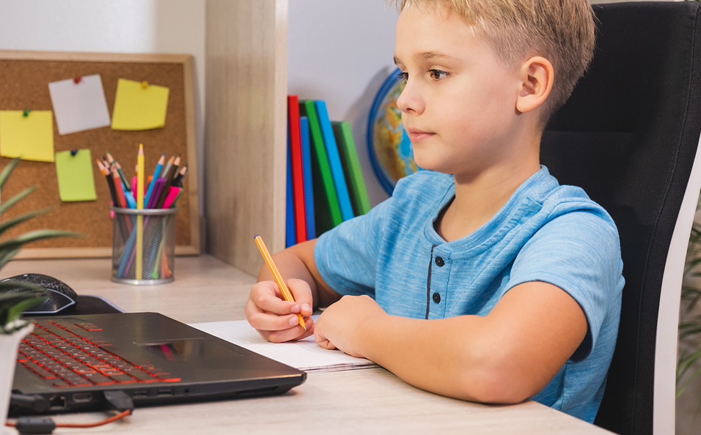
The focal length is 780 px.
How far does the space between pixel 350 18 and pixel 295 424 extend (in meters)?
1.15

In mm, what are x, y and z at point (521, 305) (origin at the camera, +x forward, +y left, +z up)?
(644, -141, -72)

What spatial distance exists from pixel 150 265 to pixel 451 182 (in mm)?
510

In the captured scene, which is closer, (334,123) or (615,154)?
(615,154)

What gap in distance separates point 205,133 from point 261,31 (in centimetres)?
40

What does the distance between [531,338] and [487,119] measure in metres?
0.29

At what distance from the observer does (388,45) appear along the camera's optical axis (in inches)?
62.1

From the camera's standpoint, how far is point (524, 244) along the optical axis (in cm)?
80

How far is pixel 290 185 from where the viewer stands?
4.32ft

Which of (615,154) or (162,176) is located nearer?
(615,154)

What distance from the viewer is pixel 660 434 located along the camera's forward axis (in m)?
0.81

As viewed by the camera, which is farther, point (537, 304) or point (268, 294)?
point (268, 294)

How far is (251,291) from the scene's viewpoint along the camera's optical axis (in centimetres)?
86

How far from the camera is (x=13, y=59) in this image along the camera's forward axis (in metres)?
1.44

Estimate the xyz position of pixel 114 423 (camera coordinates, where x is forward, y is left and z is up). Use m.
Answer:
(0.51, 0.15, -0.13)

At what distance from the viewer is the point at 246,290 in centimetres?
119

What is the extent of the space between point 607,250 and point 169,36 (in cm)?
108

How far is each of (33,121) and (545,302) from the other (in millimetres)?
1132

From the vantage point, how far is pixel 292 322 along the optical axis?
0.80m

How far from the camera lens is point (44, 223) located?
4.75 ft

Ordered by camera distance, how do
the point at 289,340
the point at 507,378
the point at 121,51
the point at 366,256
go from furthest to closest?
the point at 121,51 > the point at 366,256 > the point at 289,340 > the point at 507,378

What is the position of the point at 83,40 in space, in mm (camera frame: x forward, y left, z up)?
(1492, 513, 340)

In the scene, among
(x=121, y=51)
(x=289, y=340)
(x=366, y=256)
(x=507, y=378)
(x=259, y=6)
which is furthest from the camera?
(x=121, y=51)
